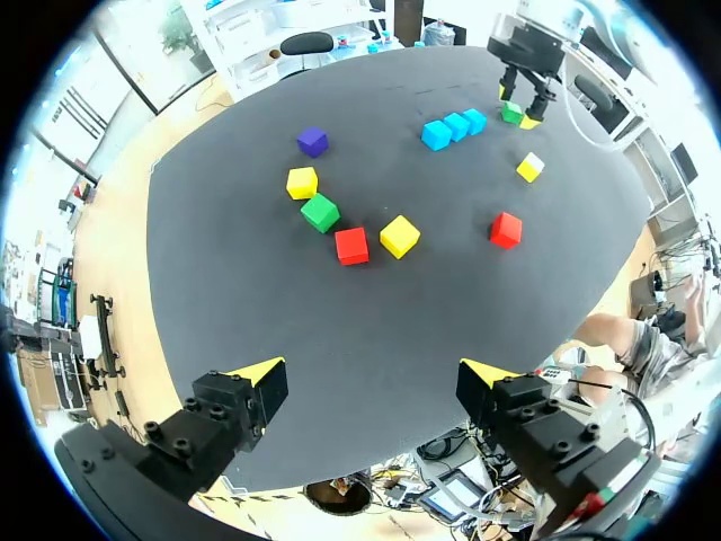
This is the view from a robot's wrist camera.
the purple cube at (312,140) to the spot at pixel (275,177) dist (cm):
7.5
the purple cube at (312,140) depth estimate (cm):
27.6
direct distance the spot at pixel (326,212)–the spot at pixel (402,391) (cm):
21.2
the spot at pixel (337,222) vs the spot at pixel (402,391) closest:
spot at pixel (402,391)
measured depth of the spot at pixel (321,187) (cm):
29.1
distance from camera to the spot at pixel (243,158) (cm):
31.2
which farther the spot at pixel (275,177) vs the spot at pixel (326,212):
spot at pixel (275,177)
